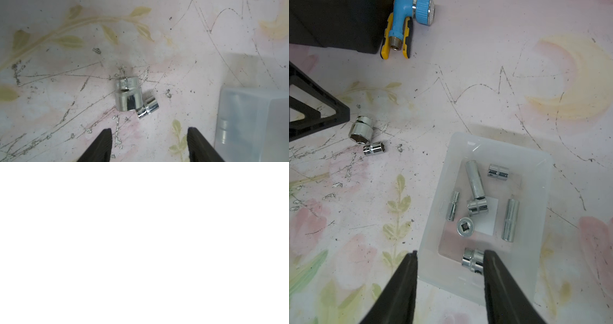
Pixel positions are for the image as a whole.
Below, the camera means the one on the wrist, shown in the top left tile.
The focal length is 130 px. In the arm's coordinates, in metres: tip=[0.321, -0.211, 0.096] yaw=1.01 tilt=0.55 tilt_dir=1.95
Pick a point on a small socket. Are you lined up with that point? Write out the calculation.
Small socket: at (148, 107)
Going straight down, the gripper lands at: (134, 111)
Offset right in the picture ~ 0.022 m
Offset up in the picture ~ -0.005 m (as if seen from straight overhead; perspective puts the point's pixel above the landing spot)
Picture right, in the arm's axes = (cos(yaw), sin(yaw)) = (cos(1.01), sin(1.01)) = (0.532, 0.847)
Picture up, in the arm's axes = (-sin(yaw), cos(yaw)) = (-0.847, 0.532)
Move = offset right * picture right + offset up * picture up = 0.022 * (0.532, 0.847) + (-0.005) * (-0.847, 0.532) = (0.016, 0.016) m
New position = tip + move = (0.321, -0.211) + (0.016, 0.016) = (0.337, -0.195) m
Distance to move = sqrt(0.016**2 + 0.016**2) = 0.023 m
Lined up (within 0.02 m)? 0.023 >= 0.02, so no
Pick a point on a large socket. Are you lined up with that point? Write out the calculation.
Large socket: at (126, 97)
Going straight down, the gripper lands at: (134, 111)
Offset right in the picture ~ -0.008 m
Offset up in the picture ~ 0.015 m
Picture right, in the arm's axes = (cos(yaw), sin(yaw)) = (cos(1.01), sin(1.01)) = (0.532, 0.847)
Picture up, in the arm's axes = (-sin(yaw), cos(yaw)) = (-0.847, 0.532)
Move = offset right * picture right + offset up * picture up = -0.008 * (0.532, 0.847) + 0.015 * (-0.847, 0.532) = (-0.017, 0.001) m
New position = tip + move = (0.321, -0.211) + (-0.017, 0.001) = (0.304, -0.210) m
Distance to move = sqrt((-0.017)**2 + 0.001**2) = 0.017 m
Lined up (within 0.02 m)? 0.017 < 0.02, so yes
